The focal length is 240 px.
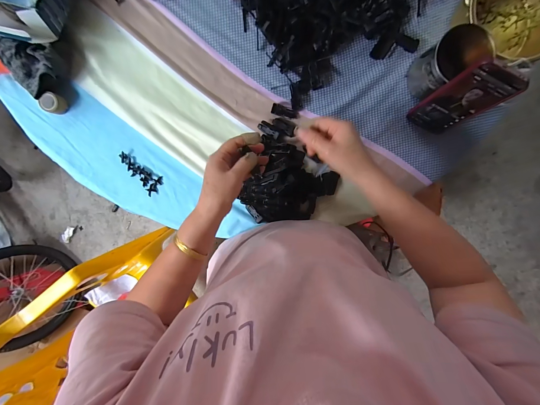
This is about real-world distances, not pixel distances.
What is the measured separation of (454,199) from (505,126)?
0.436 meters

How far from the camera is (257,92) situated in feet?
1.548

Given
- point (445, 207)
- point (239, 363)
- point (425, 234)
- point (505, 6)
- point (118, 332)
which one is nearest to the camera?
point (239, 363)

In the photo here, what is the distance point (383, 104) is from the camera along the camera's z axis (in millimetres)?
477

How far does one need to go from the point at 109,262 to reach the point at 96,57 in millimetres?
724

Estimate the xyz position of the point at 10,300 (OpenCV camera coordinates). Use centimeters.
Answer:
(-129.3, 48.7, 120.6)

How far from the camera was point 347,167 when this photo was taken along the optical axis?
319 millimetres

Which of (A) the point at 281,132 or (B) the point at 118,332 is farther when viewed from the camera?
(A) the point at 281,132

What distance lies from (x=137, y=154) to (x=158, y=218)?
0.451 ft

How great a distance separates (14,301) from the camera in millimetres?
1213

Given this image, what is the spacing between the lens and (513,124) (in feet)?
4.073

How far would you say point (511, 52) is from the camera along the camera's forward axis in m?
0.466

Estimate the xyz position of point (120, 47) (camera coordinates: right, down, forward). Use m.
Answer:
(-0.290, -0.301, 0.468)

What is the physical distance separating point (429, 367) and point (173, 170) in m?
0.491

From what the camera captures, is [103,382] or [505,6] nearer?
[103,382]

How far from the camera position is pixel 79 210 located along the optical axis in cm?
138.2

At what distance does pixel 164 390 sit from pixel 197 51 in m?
0.523

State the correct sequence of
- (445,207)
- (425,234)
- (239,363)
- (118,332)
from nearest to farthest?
(239,363) → (118,332) → (425,234) → (445,207)

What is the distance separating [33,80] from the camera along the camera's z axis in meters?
0.447

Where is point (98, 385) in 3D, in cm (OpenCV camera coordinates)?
(-12.1, 13.0, 17.2)

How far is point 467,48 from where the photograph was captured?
1.346ft

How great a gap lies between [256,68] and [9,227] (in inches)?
73.13

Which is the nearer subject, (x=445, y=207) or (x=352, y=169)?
(x=352, y=169)
